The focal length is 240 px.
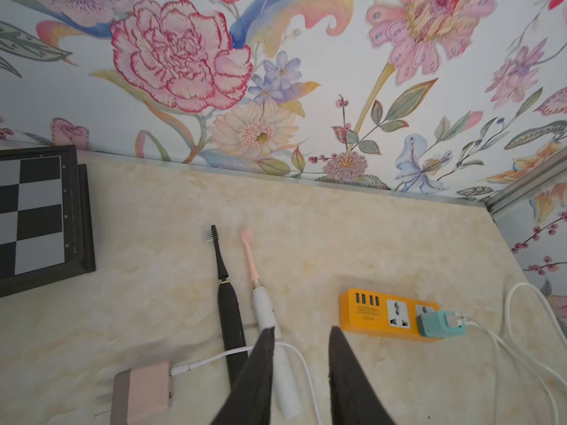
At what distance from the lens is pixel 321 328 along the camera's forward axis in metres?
0.329

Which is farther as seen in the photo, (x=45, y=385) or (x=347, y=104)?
(x=347, y=104)

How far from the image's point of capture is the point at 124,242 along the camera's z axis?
0.326 meters

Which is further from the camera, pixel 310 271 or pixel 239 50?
pixel 310 271

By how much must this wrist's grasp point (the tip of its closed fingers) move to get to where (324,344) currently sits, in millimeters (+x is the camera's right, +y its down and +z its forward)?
(47, 117, 223)

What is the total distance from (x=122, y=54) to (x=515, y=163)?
2.455 ft

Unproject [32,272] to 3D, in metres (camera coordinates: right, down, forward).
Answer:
(-0.247, 0.056, 0.259)

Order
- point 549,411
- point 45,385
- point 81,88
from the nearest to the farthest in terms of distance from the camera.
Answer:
point 45,385, point 81,88, point 549,411

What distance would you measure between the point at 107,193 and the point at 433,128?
530 millimetres

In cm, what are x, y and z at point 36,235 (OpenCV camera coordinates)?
(-25.7, 2.2, 27.3)

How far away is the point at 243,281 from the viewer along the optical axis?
1.105 ft

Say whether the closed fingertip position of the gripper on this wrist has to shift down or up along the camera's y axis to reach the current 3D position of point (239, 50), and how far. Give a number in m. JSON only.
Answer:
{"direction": "up", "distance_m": 0.233}

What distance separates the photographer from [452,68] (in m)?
0.320

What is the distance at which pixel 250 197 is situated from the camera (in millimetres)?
409

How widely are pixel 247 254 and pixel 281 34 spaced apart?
10.55 inches

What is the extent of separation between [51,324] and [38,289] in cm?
4.1

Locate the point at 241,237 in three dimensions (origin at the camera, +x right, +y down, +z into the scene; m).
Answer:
(-0.062, 0.035, 0.365)

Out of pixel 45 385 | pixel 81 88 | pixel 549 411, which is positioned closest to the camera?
pixel 45 385

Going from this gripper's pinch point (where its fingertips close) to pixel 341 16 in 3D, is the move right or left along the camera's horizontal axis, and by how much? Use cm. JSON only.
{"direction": "right", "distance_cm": 5.9}

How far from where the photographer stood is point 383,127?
397 millimetres

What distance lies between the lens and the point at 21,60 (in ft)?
0.958

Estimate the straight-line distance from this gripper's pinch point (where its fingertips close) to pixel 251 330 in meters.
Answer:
0.236

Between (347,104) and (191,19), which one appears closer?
(191,19)

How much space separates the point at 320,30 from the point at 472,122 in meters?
0.325

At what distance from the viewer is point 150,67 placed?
303mm

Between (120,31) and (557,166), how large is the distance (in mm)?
826

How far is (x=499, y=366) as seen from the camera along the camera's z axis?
362 mm
